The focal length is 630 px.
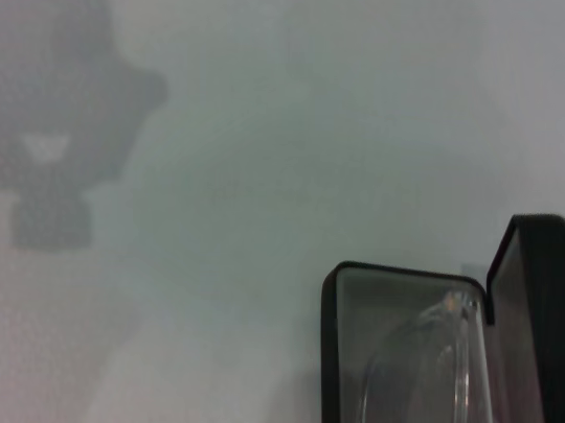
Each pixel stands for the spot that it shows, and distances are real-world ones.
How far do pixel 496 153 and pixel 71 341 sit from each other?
215 mm

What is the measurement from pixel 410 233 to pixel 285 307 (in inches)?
2.75

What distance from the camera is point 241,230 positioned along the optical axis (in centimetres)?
25.3

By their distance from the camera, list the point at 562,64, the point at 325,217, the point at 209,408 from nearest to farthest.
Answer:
the point at 209,408 < the point at 325,217 < the point at 562,64

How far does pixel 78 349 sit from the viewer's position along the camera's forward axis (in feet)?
0.707

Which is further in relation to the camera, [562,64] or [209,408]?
[562,64]

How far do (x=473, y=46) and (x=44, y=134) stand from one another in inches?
8.76

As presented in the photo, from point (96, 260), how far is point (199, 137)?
68mm

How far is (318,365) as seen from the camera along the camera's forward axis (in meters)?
0.240

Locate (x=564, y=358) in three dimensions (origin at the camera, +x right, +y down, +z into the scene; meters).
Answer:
(0.084, 0.044, 0.191)

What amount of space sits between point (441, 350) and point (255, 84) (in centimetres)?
13.9

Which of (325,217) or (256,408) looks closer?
(256,408)

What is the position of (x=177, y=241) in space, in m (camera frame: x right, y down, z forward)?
(-0.040, 0.012, 0.242)

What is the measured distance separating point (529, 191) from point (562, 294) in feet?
0.399

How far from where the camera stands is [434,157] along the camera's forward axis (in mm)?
301

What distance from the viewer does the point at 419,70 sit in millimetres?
321

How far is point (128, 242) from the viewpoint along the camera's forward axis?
0.775ft

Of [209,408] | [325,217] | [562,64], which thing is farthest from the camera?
[562,64]

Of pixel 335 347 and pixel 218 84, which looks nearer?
pixel 335 347

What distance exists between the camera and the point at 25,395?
0.671 ft

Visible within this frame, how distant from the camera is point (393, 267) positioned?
10.35 inches

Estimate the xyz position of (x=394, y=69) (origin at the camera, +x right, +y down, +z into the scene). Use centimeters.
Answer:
(5.5, -7.0, 31.6)

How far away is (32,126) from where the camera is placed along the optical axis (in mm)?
244
